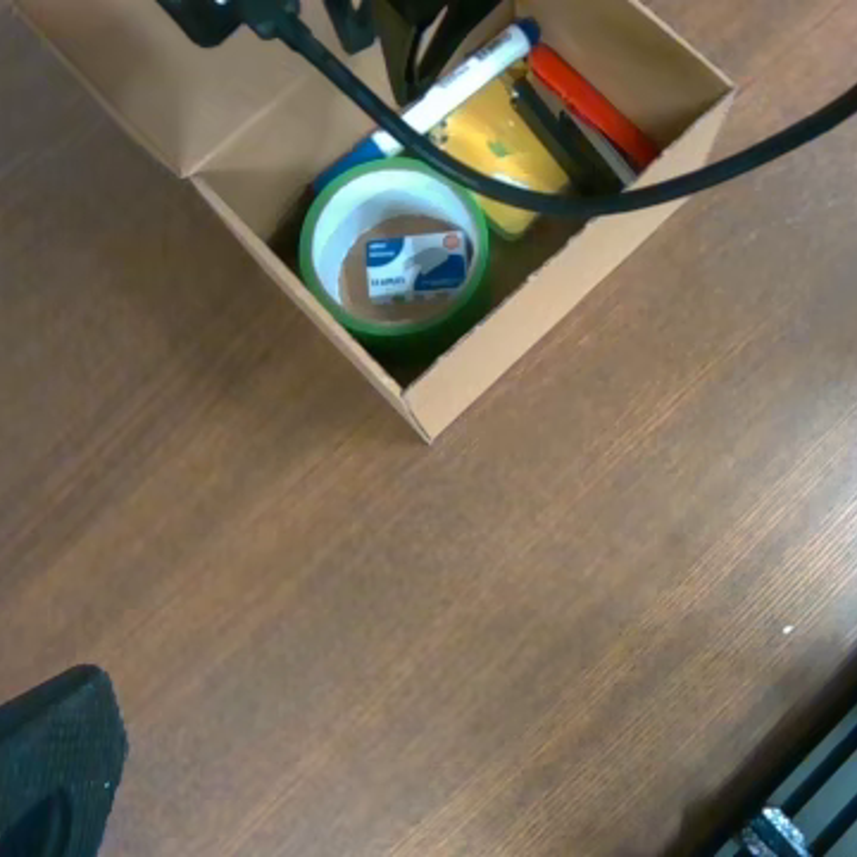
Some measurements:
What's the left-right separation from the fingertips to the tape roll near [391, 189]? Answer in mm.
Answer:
It comes to 58 mm left.
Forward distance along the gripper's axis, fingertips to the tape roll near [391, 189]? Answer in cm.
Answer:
About 32.7 cm.
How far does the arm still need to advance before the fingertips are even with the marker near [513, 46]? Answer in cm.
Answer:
Something like 36.0 cm.
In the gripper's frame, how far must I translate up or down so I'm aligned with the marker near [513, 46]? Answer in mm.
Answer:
Go 75 mm up.
